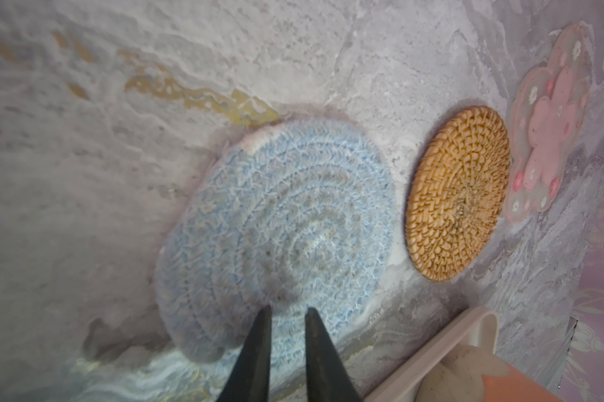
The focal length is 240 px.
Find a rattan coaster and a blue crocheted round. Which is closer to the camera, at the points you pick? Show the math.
Rattan coaster: at (462, 175), depth: about 15.0 cm
Blue crocheted round: at (280, 236), depth: about 9.9 cm
Compare the depths: 9.9 < 15.0
Closer: blue crocheted round
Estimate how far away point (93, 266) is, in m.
0.07
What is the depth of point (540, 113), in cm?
19.4
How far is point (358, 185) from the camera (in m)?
0.12
